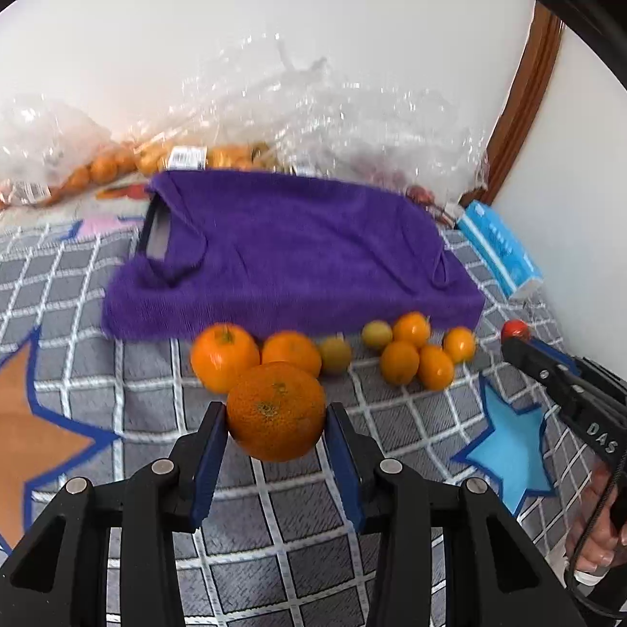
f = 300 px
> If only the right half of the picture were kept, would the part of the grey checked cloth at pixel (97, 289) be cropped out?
yes
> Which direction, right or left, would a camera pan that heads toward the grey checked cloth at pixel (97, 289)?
left
